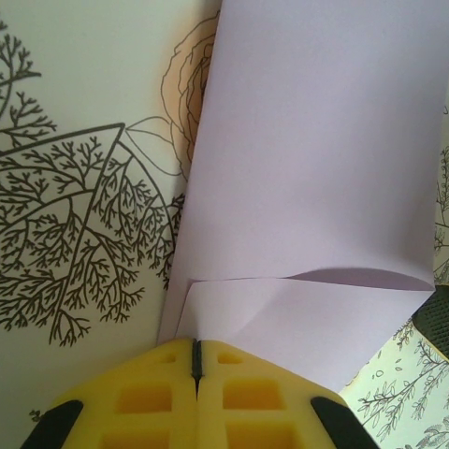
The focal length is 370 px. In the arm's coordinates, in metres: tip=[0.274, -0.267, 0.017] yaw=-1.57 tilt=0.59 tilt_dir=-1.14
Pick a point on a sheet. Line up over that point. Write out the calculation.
Sheet: at (326, 159)
Where the gripper would land: (194, 356)
Error right in the image: about 0.043 m
Error up in the image: about 0.049 m
Image right, in the arm's axes = (cos(yaw), sin(yaw)) = (cos(-1.57), sin(-1.57)) = (0.001, -1.000)
Image up, in the arm's axes = (-sin(yaw), cos(yaw)) = (1.000, 0.001)
Move = error right * image right + error up * image up = 0.043 * (0.001, -1.000) + 0.049 * (1.000, 0.001) = (0.049, -0.043) m
Goal = tip + move = (0.274, -0.267) + (0.049, -0.043) = (0.323, -0.310) m
Length of the move = sqrt(0.049^2 + (-0.043)^2) = 0.065 m
Lined up already (within 0.02 m)? 0.065 >= 0.02, so no
